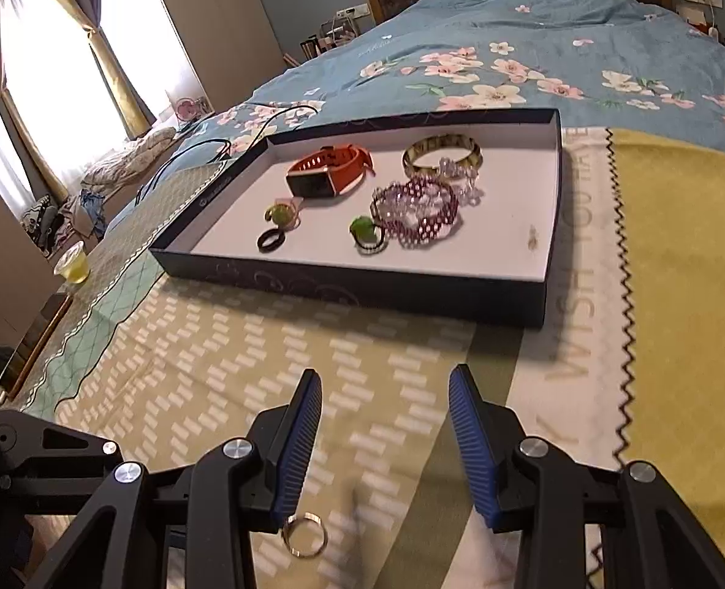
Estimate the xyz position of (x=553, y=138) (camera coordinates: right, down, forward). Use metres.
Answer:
(0.148, -0.121, 0.248)

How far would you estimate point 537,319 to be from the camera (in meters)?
0.153

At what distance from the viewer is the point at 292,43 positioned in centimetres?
247.3

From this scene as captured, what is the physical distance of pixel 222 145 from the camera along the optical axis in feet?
2.815

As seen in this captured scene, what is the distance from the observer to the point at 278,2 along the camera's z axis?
2.208 meters

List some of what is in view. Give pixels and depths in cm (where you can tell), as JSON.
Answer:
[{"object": "bed", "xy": [565, 57], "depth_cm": 66.3}, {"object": "curtained window", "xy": [44, 64]}]

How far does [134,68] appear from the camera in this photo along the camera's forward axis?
1.920 metres

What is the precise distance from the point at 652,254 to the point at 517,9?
1.618 meters

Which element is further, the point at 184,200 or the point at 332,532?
the point at 184,200

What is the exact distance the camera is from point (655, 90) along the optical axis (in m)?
0.476

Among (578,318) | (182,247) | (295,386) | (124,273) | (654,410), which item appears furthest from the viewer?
(124,273)

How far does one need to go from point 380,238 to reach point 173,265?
0.570ft

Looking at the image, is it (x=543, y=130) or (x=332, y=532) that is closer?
(x=332, y=532)

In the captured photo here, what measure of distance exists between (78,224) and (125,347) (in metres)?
2.026

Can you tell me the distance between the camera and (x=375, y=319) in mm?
197

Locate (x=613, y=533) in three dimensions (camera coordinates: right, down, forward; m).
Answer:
(0.055, 0.054, 0.057)

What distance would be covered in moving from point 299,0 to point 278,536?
3.063 meters

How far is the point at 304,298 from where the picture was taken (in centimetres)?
22.6
